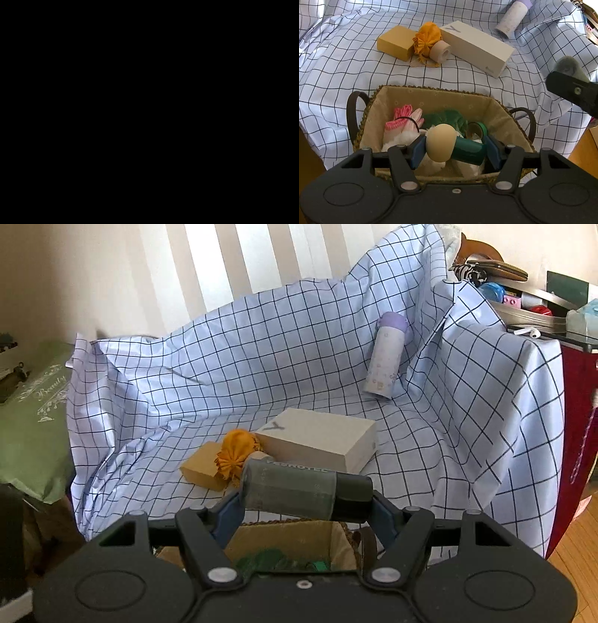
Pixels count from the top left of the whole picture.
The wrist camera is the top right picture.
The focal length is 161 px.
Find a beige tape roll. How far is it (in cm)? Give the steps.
Position in the image: (440, 50)
Opposite edges: (434, 61), (446, 42)
Size in pixels = sqrt((446 - 434)^2 + (61 - 42)^2) = 22 px
True size: about 4.7 cm
Depth = focal length * true size / size in pixels = 161 * 4.7 / 22 = 34.4 cm
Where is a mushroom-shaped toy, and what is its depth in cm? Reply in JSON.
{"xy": [453, 145], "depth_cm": 12.6}
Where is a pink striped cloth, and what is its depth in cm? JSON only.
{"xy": [404, 113], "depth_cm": 23.7}
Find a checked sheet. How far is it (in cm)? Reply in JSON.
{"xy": [348, 24], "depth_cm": 35.5}
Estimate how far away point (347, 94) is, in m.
0.248
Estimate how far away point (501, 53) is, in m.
0.343
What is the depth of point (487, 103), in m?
0.318
